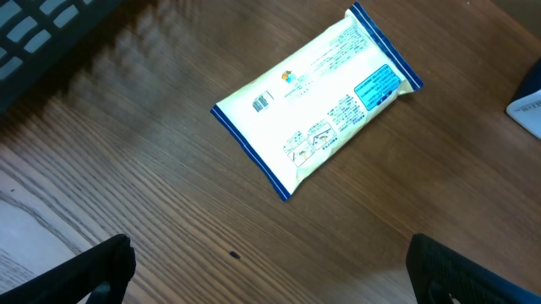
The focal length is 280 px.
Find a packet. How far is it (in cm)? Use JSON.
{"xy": [296, 114], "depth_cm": 32.5}
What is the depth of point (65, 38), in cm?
29.1
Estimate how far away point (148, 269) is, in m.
0.297
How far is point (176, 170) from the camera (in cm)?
31.7
